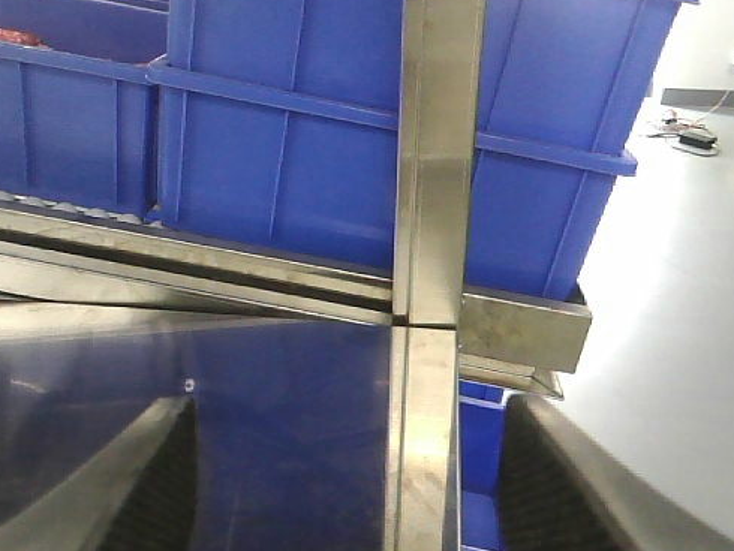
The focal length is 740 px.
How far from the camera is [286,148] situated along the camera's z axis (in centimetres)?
74.4

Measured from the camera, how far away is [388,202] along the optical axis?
0.760m

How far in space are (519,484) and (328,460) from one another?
42.5 centimetres

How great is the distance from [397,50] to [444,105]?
11.2 cm

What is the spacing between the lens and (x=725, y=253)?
2.834 metres

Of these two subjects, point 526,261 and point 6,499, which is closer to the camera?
point 6,499

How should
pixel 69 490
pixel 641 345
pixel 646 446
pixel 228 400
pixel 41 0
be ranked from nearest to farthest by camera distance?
pixel 69 490 → pixel 228 400 → pixel 41 0 → pixel 646 446 → pixel 641 345

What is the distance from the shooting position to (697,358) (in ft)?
7.083

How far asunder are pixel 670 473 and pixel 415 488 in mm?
1448

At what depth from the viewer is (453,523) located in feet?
1.538

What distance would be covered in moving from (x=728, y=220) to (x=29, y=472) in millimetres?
3160

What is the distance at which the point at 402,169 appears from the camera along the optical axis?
0.648 meters

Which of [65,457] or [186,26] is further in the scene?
[186,26]

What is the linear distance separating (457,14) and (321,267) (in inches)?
11.26

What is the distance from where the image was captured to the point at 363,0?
678 millimetres

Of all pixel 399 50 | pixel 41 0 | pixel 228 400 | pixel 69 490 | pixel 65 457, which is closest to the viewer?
pixel 69 490

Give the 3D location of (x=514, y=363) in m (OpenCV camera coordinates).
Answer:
(0.155, 0.092, 0.788)

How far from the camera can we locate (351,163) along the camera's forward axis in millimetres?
744

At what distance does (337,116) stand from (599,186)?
268 millimetres

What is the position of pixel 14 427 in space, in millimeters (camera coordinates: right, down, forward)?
(-257, 111, 540)

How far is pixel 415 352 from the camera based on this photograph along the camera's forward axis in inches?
25.94

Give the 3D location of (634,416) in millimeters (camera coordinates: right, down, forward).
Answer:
(669, 355, 1898)

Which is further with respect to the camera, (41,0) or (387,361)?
(41,0)
